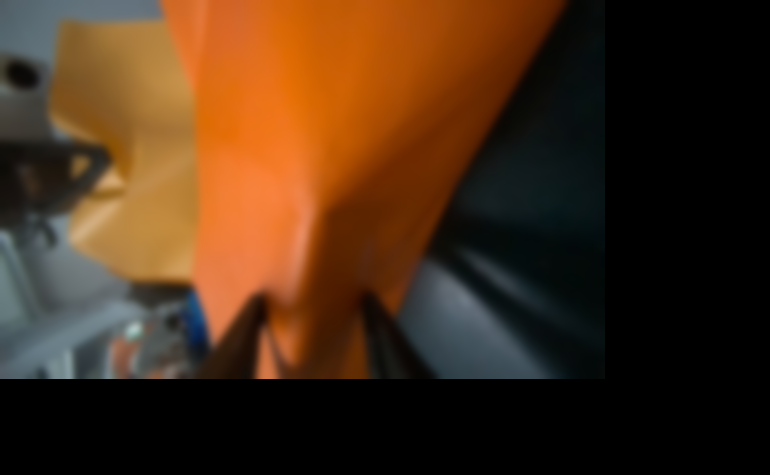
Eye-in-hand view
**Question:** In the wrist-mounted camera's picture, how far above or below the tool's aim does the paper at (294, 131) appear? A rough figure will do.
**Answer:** up by 3 in

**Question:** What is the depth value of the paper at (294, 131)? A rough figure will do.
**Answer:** roughly 2 in

